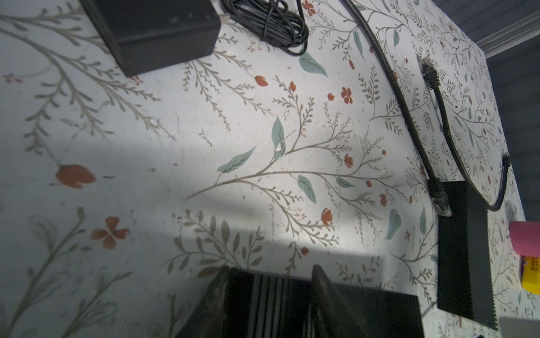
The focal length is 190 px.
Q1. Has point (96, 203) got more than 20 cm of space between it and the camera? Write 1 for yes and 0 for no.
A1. 0

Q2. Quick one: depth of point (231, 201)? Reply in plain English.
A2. About 11.0 cm.

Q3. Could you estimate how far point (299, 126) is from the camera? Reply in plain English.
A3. It's 14.6 cm away.

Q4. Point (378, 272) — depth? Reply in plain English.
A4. The depth is 16.4 cm.

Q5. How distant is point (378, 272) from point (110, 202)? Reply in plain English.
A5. Around 19.6 cm.

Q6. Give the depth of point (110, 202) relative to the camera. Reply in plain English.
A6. Around 8.3 cm.

